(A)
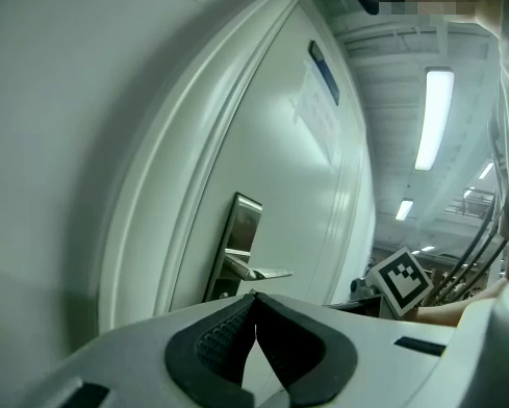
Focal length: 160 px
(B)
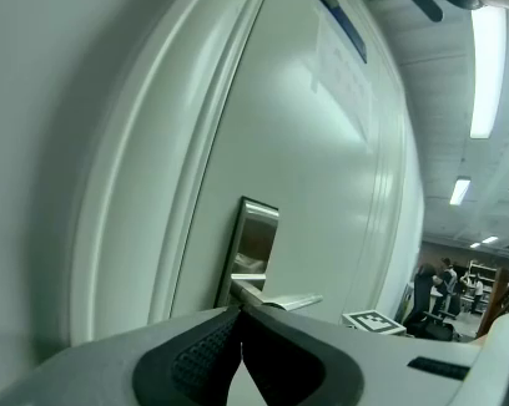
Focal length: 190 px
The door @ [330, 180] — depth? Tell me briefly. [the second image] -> 0.389 m from the camera.
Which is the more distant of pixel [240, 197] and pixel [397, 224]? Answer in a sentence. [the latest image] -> Pixel [397, 224], it's more distant.
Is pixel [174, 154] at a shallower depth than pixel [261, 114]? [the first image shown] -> yes
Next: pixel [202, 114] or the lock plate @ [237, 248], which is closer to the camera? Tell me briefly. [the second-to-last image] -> Pixel [202, 114], I think.
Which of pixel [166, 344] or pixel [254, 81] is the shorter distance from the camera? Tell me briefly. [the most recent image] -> pixel [166, 344]
